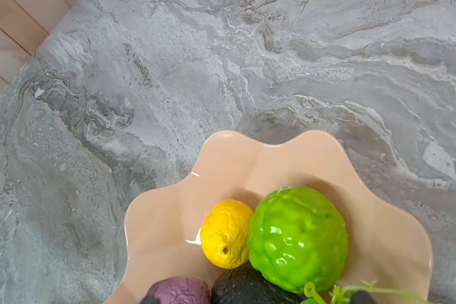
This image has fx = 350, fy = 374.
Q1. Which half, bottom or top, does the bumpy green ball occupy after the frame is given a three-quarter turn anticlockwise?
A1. bottom

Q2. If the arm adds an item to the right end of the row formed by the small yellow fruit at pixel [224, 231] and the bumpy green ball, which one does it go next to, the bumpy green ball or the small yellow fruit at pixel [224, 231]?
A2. the bumpy green ball

